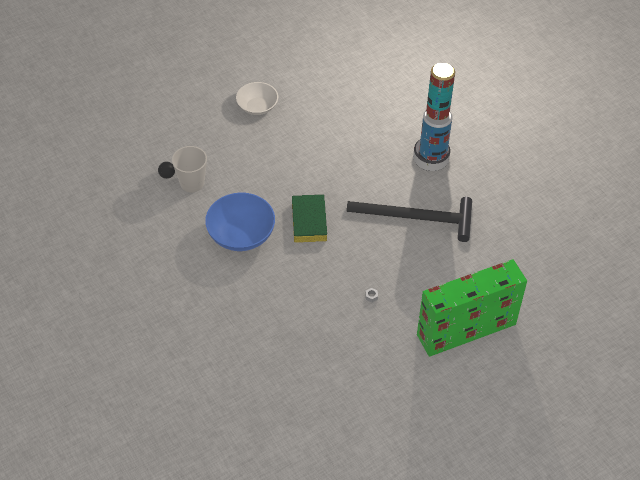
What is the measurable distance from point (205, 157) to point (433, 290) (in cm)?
64.6

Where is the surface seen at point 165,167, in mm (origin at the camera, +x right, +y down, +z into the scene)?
(-355, -166, 2726)

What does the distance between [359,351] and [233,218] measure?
443mm

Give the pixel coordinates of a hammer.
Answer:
(421, 214)

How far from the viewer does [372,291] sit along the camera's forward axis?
2.559m

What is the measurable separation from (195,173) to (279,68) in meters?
0.453

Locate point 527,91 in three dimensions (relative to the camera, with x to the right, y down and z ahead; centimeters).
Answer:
(51.3, -36.7, 293.5)

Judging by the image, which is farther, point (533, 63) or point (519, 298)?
point (533, 63)

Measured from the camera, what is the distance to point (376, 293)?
100.42 inches

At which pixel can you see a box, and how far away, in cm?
[470,307], 237.9 cm

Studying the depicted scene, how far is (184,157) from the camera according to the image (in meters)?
2.720

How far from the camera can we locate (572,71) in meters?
2.978

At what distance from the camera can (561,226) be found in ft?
8.799

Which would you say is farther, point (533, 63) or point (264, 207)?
point (533, 63)

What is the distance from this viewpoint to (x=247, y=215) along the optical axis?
268.1 centimetres

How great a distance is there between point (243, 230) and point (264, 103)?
0.392 m

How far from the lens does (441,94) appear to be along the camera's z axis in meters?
2.590

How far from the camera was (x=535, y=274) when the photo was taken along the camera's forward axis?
260.1 cm

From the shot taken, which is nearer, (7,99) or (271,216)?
(271,216)
